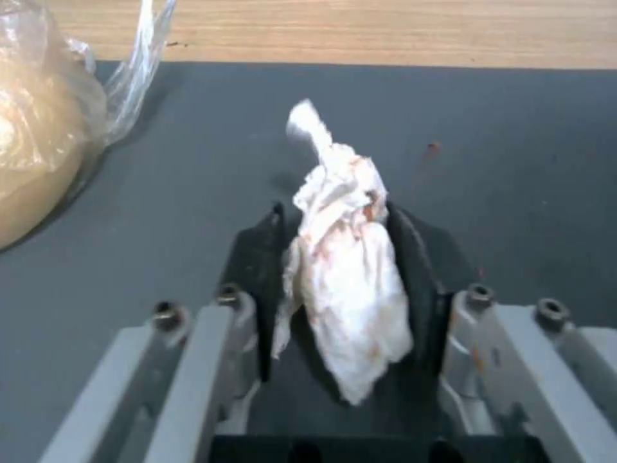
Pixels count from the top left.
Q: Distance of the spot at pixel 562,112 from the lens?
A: 6.3 inches.
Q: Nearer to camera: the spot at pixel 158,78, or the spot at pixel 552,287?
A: The spot at pixel 552,287.
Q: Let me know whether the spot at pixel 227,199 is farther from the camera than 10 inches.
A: No.
